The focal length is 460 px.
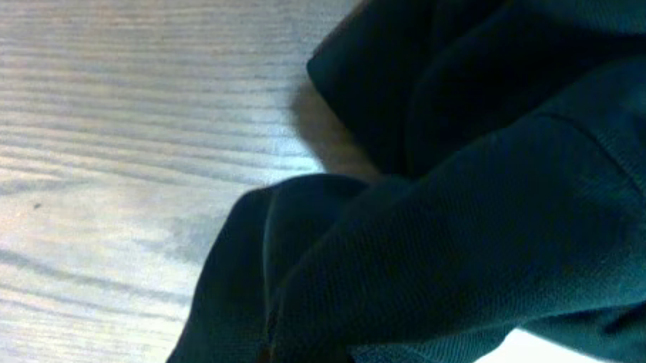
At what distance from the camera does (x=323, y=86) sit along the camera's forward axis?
0.202 meters

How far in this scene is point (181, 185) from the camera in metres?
0.237

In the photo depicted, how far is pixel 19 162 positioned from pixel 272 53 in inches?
6.41

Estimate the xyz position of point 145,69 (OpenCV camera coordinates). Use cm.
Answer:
(-8.4, -5.3, 21.7)

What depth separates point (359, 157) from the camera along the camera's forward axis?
0.697ft

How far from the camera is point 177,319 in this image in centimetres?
27.1

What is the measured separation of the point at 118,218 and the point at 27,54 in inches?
3.70

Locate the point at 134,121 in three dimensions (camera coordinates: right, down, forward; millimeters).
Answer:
(-95, -30, 228)

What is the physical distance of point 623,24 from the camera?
0.491 ft

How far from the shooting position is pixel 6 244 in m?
0.276

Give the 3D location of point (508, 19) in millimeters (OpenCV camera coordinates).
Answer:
(62, -54, 160)

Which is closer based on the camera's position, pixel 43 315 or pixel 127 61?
pixel 127 61

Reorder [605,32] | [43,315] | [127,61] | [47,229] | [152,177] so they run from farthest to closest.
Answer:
[43,315]
[47,229]
[152,177]
[127,61]
[605,32]

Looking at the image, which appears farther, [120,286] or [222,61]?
[120,286]

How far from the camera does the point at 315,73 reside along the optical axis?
0.201 m

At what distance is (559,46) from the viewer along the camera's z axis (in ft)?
0.520

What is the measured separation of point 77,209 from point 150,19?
0.388 feet

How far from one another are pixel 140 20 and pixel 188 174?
2.95 inches

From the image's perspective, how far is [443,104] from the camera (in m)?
0.180

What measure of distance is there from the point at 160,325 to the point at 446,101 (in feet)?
0.693

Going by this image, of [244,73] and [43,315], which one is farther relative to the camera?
[43,315]

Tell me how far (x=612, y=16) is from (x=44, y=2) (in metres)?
0.233

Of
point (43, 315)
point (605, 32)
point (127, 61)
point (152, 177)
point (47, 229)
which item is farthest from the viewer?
point (43, 315)
